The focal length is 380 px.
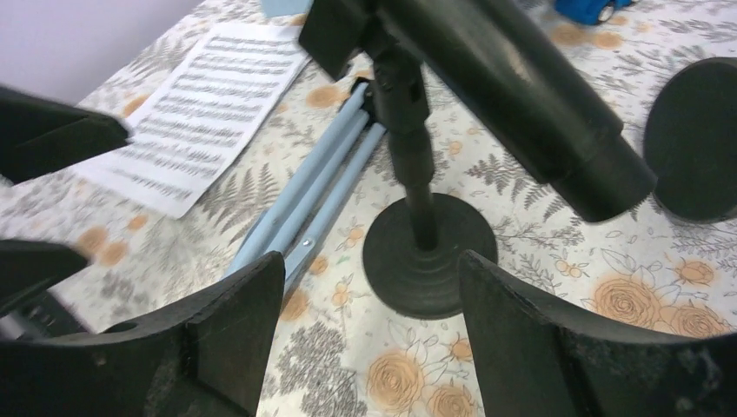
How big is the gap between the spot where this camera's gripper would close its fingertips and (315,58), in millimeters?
95

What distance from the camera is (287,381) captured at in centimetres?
28.2

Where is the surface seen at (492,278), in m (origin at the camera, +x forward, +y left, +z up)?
(0.109, -0.035, -0.019)

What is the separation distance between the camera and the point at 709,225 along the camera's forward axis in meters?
0.28

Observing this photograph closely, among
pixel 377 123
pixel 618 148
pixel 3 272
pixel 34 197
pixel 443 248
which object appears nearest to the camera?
pixel 618 148

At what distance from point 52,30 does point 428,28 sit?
68.8cm

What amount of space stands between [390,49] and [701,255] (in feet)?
0.91

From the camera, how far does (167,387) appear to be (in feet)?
0.22

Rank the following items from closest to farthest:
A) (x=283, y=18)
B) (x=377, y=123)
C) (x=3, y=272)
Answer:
(x=3, y=272)
(x=377, y=123)
(x=283, y=18)

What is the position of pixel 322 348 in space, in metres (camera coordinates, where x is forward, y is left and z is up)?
(0.290, 0.039, -0.105)

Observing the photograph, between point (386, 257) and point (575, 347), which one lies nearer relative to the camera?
point (575, 347)

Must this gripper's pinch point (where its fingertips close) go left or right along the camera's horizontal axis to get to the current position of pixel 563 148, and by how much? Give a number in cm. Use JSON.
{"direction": "right", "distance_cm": 5.8}

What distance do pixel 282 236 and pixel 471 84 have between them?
231 millimetres

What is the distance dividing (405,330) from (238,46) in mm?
483

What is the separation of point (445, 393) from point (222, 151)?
0.34m

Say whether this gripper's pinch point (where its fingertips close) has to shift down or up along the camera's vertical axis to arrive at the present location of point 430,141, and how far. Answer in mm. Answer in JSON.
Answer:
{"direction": "up", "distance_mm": 57}

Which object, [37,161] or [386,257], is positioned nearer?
[37,161]

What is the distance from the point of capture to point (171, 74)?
0.55 m

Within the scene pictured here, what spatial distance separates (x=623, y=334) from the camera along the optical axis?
0.07 m

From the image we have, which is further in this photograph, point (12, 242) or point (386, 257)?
point (386, 257)

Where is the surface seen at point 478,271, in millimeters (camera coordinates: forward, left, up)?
(120, -34, -19)

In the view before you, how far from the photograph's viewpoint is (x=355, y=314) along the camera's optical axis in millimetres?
299

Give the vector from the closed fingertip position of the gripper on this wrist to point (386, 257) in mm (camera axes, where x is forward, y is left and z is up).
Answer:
(154, -12, -18)

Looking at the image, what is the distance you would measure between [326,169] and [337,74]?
0.568ft

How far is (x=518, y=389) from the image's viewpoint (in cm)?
8.8

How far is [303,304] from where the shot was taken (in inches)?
12.31

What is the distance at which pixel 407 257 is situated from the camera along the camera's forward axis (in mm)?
296
